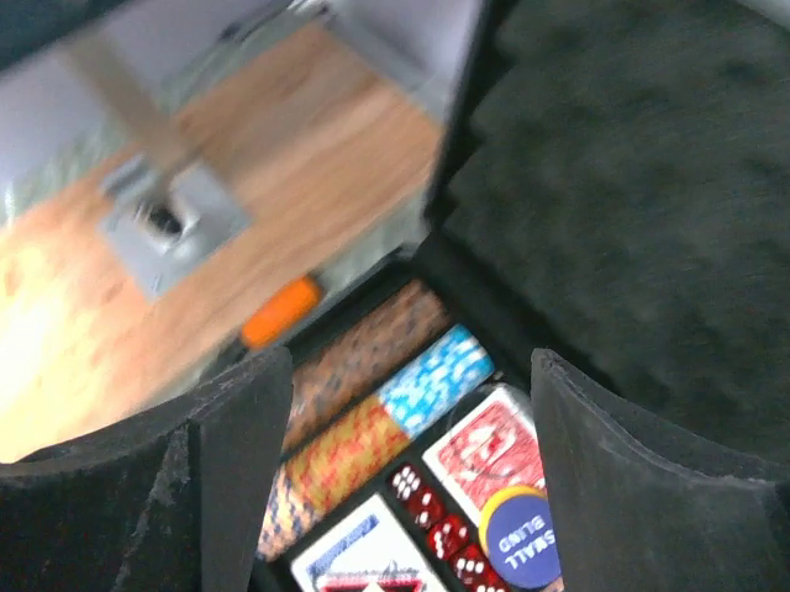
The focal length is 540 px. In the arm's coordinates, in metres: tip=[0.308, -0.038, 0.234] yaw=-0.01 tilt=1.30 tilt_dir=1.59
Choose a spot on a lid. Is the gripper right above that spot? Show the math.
Lid: pixel (690, 175)
Going straight down, the gripper lands at: (464, 457)
Gap right in the picture ≈ 0.107 m
Gap up in the picture ≈ 0.091 m
Picture right, in the arm's axes = (cos(yaw), sin(yaw)) = (cos(-0.01), sin(-0.01)) = (1.000, -0.010)
Picture up, in the arm's axes = (-sin(yaw), cos(yaw)) = (0.010, 1.000)
Move = gap right · picture right + gap up · picture up = 0.107 · (1.000, -0.010) + 0.091 · (0.010, 1.000) = (0.108, 0.090) m
Goal = tip + move = (0.308, -0.038) + (0.108, 0.090) = (0.416, 0.052) m
Length of the move = √(0.108² + 0.090²) = 0.141 m
Lined up (within 0.02 m)? 0.141 ≥ 0.02, so no
